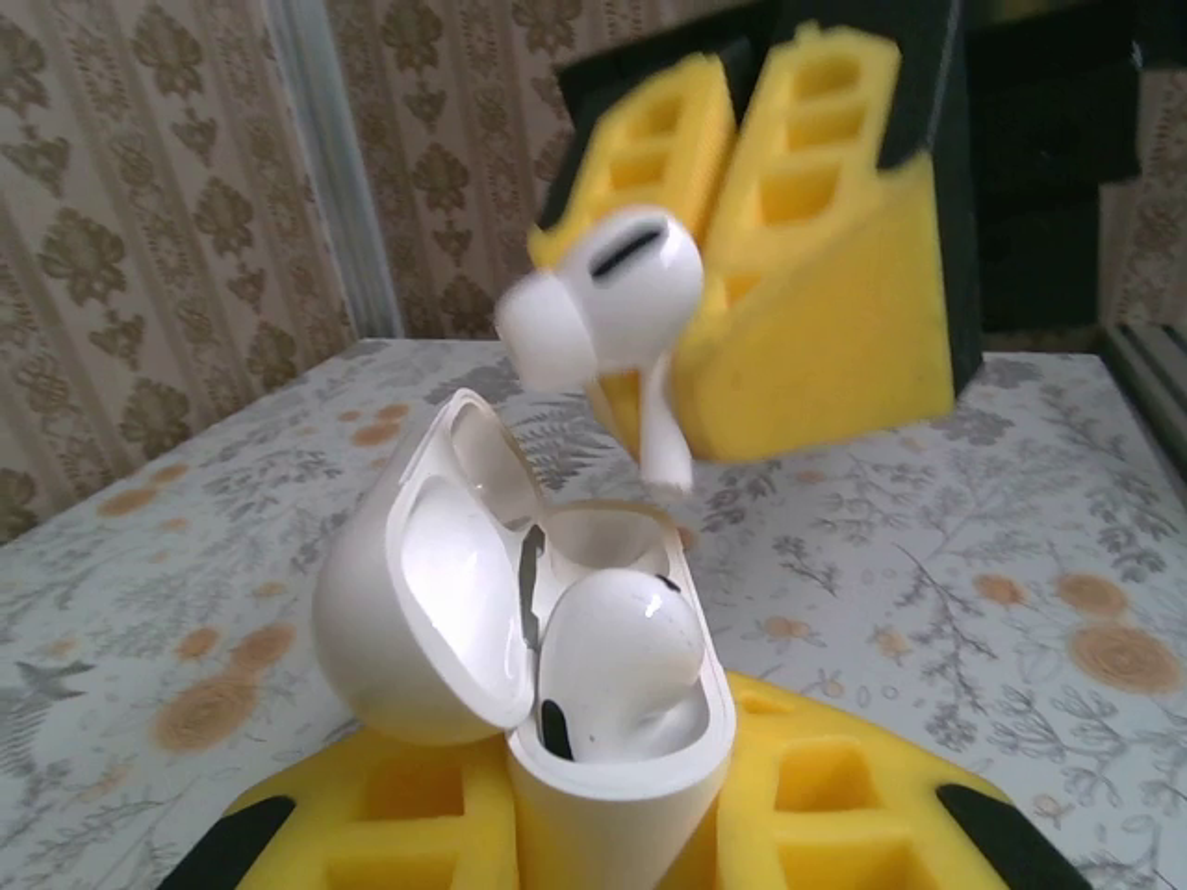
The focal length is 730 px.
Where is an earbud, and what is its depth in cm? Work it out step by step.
Location: (624, 640)
Edges: (538, 665), (701, 665)
Apparent size = 701 - 538 = 163 px
Real size ≈ 1.5 cm
Depth = focal length × real size / apparent size = 730 × 1.5 / 163 = 6.7 cm
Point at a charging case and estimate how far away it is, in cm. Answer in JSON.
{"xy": [427, 653], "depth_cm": 5.3}
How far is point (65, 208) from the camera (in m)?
0.53
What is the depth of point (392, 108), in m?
0.72
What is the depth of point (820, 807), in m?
0.07
